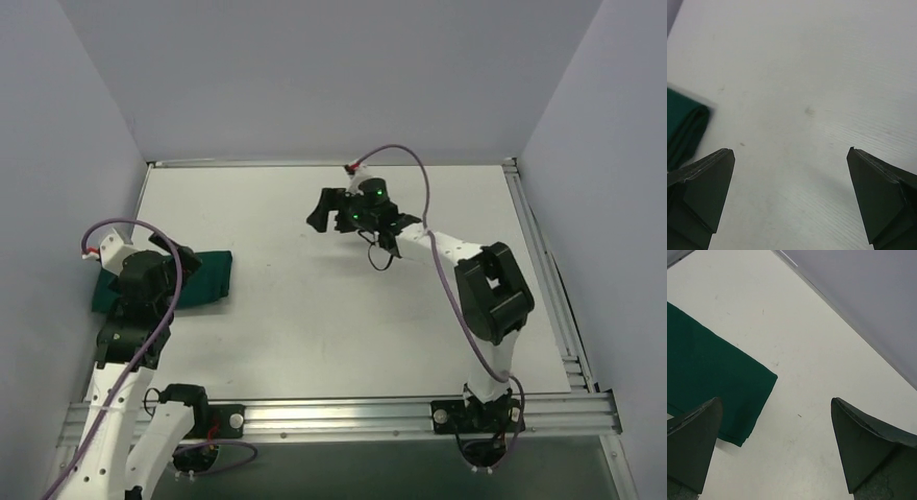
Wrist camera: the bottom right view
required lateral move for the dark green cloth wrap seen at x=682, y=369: left
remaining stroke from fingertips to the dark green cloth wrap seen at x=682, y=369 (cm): 13.8
